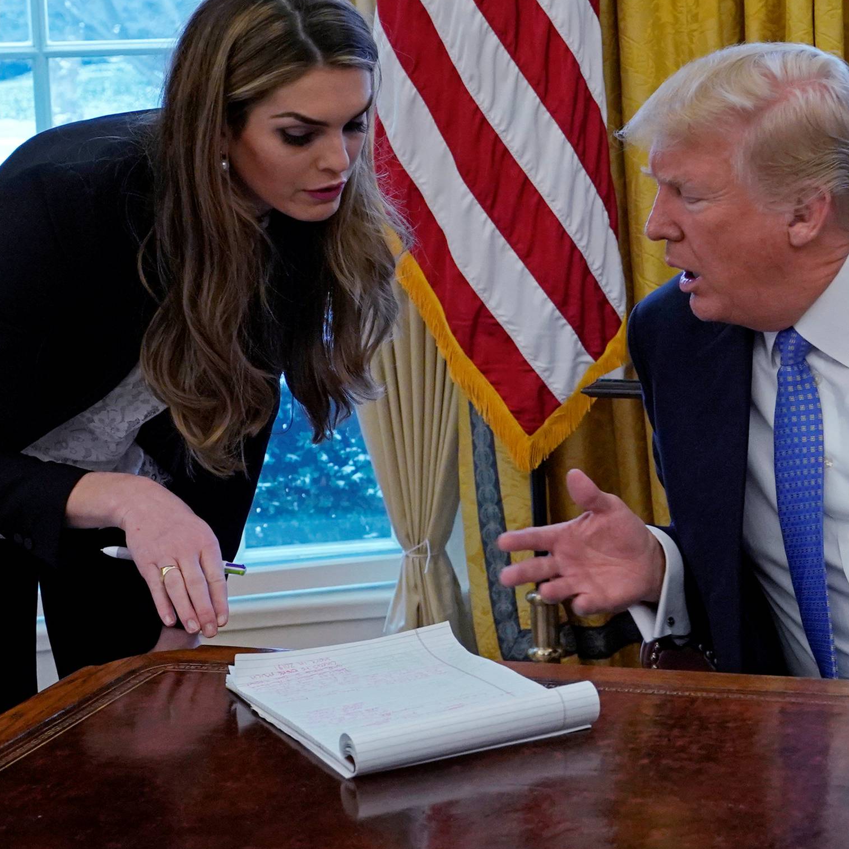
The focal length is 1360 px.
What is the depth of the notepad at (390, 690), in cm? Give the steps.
Edges: (227, 676), (598, 716)
Physical size ≈ 36.8 cm
Size in pixels = √((598 - 227)² + (716 - 676)²) = 373 px
Distance = focal length · physical size / size in pixels = 1360 · 36.8 / 373 = 134.2 cm
